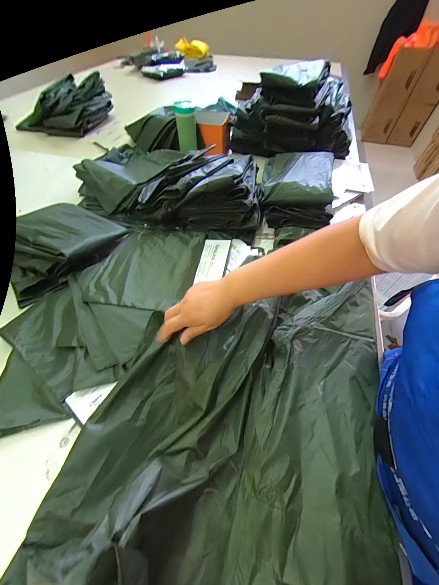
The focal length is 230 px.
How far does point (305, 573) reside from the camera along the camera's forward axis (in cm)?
25.4

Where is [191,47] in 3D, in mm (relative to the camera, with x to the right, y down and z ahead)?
(-229, -1982, 1858)

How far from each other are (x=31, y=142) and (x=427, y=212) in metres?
1.447

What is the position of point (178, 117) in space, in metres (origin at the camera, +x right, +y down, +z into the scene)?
(-0.142, -0.601, 0.789)

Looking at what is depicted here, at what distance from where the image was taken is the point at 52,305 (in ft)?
1.652

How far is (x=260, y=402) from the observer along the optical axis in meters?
0.377

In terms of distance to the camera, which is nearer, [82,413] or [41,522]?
[41,522]

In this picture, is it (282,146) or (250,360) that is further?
(282,146)

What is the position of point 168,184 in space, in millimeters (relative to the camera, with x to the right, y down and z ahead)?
(-134, -281, 599)

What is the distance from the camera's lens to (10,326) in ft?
1.552

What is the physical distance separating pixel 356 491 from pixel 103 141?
1.502 metres

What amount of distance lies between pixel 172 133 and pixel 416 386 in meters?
1.034

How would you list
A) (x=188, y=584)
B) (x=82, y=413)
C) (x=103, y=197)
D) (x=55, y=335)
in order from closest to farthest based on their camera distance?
(x=188, y=584) → (x=82, y=413) → (x=55, y=335) → (x=103, y=197)

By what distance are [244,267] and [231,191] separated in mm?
283

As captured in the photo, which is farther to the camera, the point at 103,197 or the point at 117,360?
the point at 103,197

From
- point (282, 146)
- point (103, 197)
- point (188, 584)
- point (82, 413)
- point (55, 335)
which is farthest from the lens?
point (282, 146)

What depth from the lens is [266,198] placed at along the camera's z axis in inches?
25.56

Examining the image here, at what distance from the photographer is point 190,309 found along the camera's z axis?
1.214 feet

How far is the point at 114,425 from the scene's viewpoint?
13.70 inches

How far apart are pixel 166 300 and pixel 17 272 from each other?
0.369m

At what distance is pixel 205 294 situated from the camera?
369 mm

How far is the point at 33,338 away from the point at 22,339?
20 millimetres

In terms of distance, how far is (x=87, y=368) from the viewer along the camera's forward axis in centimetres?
41.3
